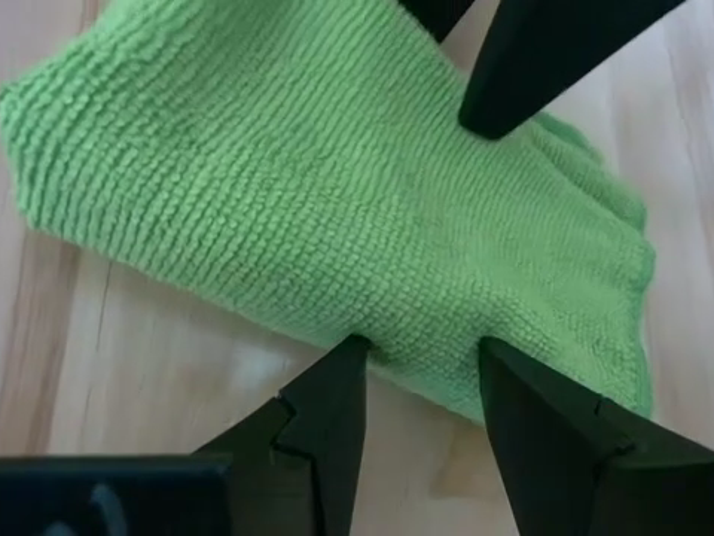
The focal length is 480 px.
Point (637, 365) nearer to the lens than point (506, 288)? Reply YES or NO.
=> NO.
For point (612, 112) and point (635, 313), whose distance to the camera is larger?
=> Point (612, 112).
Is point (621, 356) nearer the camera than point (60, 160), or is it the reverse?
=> Point (60, 160).
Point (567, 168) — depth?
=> About 5.8 inches.
